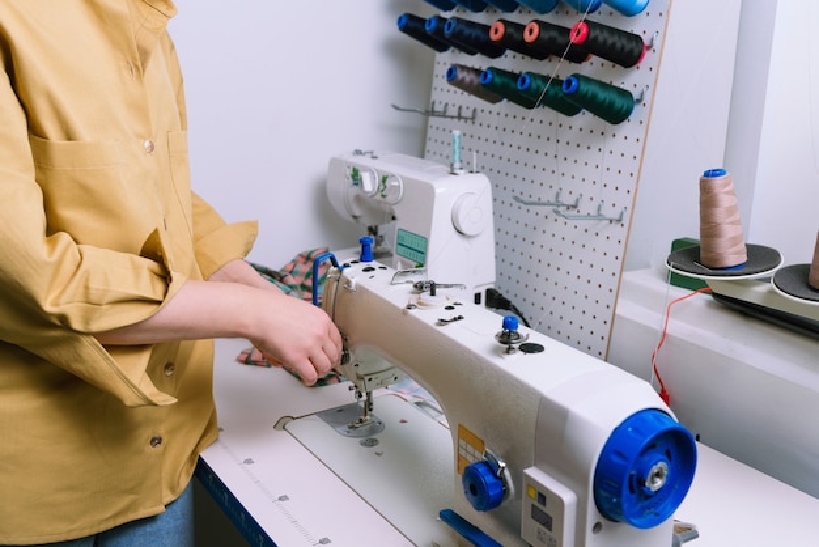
Which of the teal thread spool near (x=599, y=98) and pixel (x=17, y=329) is at the greater distance from the camera? Answer in a sentence.
Of the teal thread spool near (x=599, y=98) and pixel (x=17, y=329), the one farther from the camera is the teal thread spool near (x=599, y=98).
Which of pixel (x=342, y=126) and pixel (x=636, y=465) is at the greater distance from the camera? Answer in a sentence.
Of pixel (x=342, y=126) and pixel (x=636, y=465), the one farther from the camera is pixel (x=342, y=126).
Which of the black thread spool near (x=609, y=42) and the blue handwheel near (x=645, y=470) is at the greater distance from the camera? Answer in a sentence.
Of the black thread spool near (x=609, y=42) and the blue handwheel near (x=645, y=470), the one farther from the camera is the black thread spool.
Which of the beige thread cone near (x=720, y=223) and pixel (x=518, y=158) is at the greater distance from the camera? Answer in a sentence.
Of the beige thread cone near (x=720, y=223) and pixel (x=518, y=158), the one farther from the camera is pixel (x=518, y=158).
